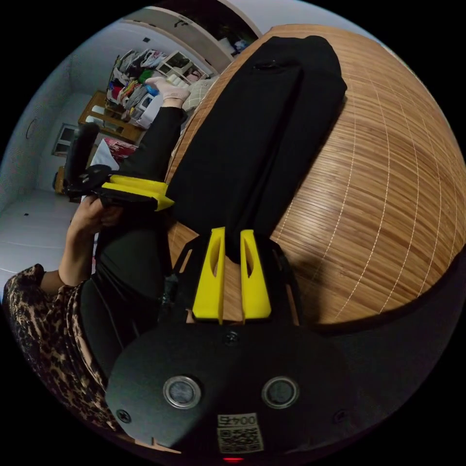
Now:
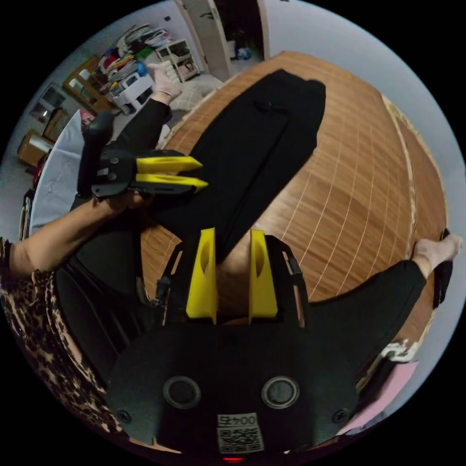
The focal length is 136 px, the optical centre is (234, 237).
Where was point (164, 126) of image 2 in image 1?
[182, 126]
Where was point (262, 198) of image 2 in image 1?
[298, 158]
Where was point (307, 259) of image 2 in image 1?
[382, 245]
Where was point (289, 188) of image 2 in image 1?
[332, 141]
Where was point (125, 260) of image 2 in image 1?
[151, 264]
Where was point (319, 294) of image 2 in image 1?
[397, 299]
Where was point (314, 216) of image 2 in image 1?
[379, 175]
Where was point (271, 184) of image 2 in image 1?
[305, 137]
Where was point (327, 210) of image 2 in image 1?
[393, 164]
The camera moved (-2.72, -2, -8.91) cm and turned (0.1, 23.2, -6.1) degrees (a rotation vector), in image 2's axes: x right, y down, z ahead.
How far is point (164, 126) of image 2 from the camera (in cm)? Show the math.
In image 1: (182, 126)
Lens distortion: too large to triangulate
Estimated depth ≈ 39.9 cm
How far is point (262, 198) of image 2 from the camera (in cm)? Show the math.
In image 1: (298, 158)
Lens distortion: too large to triangulate
Estimated depth ≈ 26.4 cm
